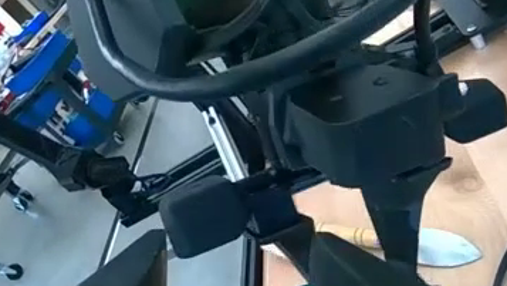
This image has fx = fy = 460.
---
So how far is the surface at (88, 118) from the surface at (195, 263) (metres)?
1.87 m or so.
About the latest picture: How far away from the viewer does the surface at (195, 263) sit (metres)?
Maybe 2.07 m.
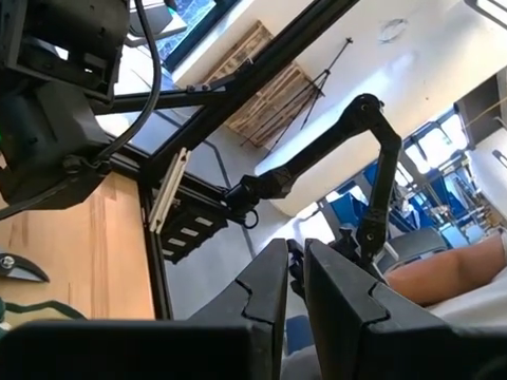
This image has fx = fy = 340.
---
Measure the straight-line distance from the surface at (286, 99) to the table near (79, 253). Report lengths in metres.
Roughly 3.46 m.
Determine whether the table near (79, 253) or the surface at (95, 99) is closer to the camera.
It looks like the surface at (95, 99) is nearer.
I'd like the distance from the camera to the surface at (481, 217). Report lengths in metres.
I'd estimate 4.07 m.
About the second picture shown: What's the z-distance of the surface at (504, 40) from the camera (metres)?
Looks like 2.82 m.
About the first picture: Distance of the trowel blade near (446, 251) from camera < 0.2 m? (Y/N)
N.
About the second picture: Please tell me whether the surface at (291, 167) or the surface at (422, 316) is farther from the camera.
Probably the surface at (291, 167).
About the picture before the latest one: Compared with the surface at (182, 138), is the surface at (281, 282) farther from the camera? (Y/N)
N.
